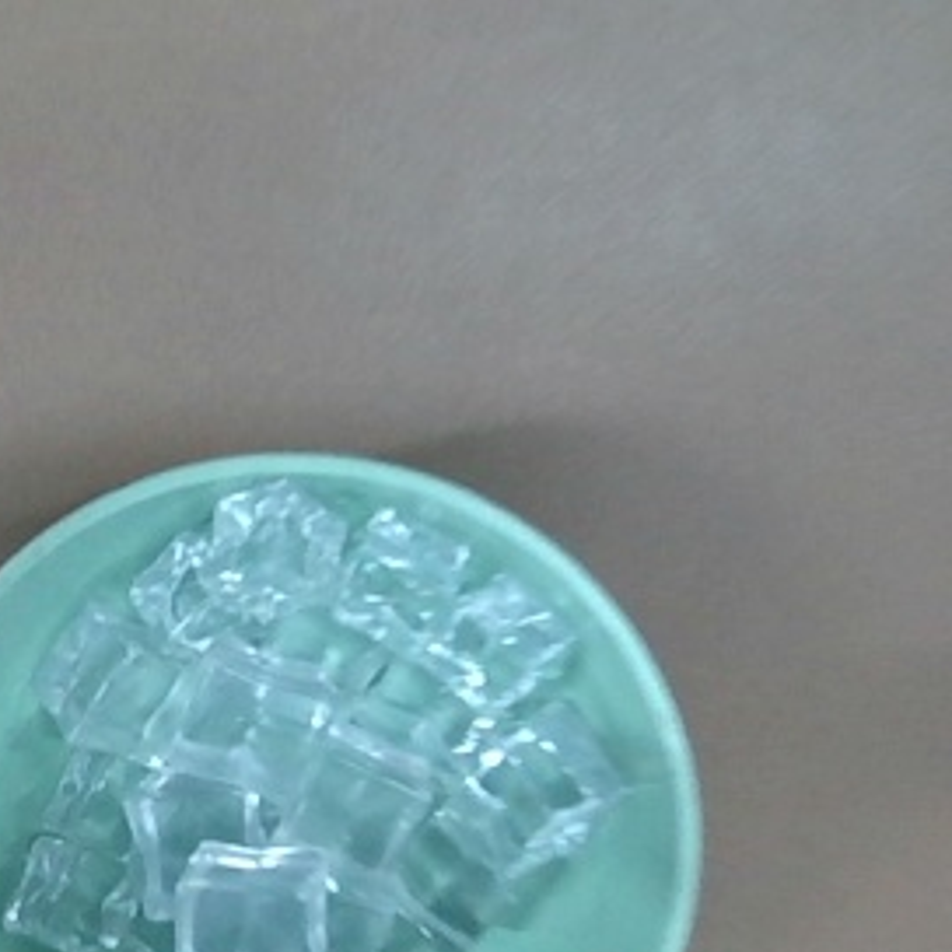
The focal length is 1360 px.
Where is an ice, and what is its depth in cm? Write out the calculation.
Position in the image: (250, 904)
Opposite edges: (176, 917), (323, 923)
Size in pixels = sqrt((323 - 176)^2 + (923 - 917)^2) = 147 px
Actual size: about 2.7 cm
Depth = focal length * actual size / size in pixels = 1360 * 2.7 / 147 = 25.0 cm
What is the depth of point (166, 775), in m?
0.246
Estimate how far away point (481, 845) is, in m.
0.252
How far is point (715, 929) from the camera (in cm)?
28.2
